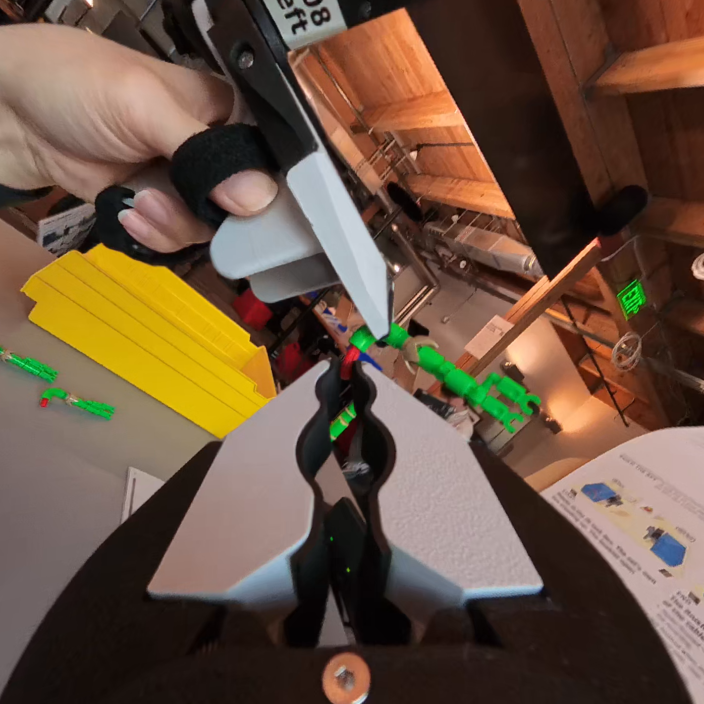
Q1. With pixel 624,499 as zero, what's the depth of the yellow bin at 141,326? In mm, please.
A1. 77 millimetres

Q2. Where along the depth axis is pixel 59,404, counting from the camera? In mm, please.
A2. 386 millimetres

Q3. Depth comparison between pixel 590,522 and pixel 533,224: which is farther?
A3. Pixel 533,224

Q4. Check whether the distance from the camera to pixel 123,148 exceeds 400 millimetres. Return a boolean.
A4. False

